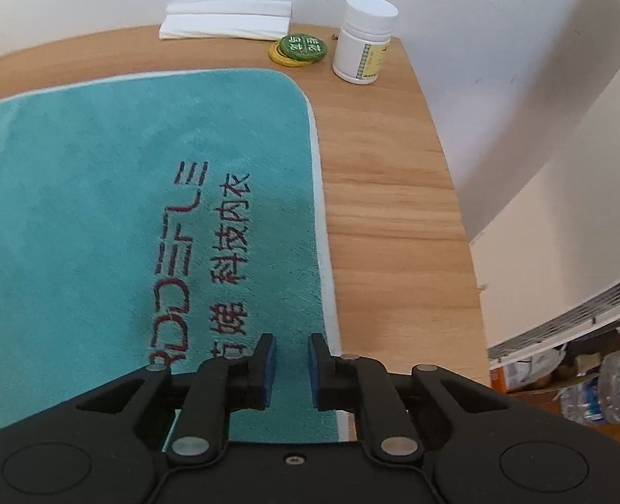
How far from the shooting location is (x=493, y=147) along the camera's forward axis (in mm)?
458

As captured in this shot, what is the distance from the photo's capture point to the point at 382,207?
20.0cm

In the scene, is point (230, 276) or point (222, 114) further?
point (222, 114)

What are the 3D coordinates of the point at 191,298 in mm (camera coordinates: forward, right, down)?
(175, -61, 24)

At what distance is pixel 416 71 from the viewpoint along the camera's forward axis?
353 millimetres

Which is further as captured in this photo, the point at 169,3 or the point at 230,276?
the point at 169,3

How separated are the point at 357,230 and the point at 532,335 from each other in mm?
312

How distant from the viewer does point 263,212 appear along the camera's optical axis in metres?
0.201

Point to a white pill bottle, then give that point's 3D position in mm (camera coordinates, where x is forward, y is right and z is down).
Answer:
(363, 41), at (230, 40, -158)

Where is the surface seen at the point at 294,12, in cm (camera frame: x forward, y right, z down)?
(28.6, -1.5, -23.2)

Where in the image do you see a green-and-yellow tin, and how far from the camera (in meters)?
(299,49), 0.261 meters

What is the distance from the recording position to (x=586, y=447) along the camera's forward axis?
0.148 feet

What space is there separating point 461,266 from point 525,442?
14.3 centimetres

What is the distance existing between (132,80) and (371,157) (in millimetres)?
205

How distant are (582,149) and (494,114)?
17.5cm

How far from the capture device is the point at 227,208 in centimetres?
20.1

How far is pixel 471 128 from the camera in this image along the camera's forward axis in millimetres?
432

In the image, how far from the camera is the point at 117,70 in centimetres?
24.7

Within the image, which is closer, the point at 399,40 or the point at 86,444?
the point at 86,444
